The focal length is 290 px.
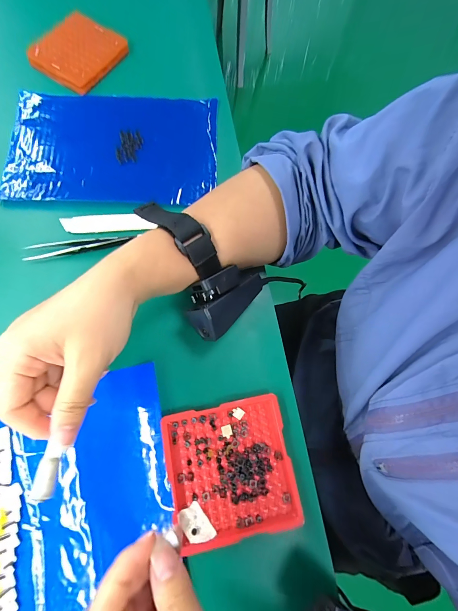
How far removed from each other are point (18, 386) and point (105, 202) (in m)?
0.200

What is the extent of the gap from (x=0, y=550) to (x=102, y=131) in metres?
0.391

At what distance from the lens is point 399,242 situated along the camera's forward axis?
213 mm

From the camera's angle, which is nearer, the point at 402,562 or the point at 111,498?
the point at 111,498

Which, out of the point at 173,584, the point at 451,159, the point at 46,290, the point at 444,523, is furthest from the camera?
the point at 46,290

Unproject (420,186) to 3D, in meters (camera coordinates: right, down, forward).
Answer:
(0.126, -0.078, 0.185)

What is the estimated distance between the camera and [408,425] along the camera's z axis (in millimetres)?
212

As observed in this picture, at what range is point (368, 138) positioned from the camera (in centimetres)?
21.3

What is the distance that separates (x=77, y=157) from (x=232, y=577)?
0.412 m

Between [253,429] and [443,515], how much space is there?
0.459 feet

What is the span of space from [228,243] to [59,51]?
13.67 inches

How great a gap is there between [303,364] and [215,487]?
0.619ft

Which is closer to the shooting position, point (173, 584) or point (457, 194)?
point (173, 584)

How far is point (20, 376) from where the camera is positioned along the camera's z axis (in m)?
0.171

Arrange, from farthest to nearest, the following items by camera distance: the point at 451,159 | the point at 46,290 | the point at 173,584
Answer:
the point at 46,290
the point at 451,159
the point at 173,584

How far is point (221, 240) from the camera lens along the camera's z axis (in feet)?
0.755

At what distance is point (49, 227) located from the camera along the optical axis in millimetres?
295

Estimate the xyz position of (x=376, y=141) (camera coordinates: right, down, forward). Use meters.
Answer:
(0.109, -0.122, 0.209)

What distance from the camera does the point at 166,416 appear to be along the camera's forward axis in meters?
0.246

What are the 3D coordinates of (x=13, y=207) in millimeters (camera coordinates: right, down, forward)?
(-222, -101, 301)

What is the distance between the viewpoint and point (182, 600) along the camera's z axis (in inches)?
5.59

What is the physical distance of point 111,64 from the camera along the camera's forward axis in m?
0.357

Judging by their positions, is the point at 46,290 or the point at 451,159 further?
the point at 46,290
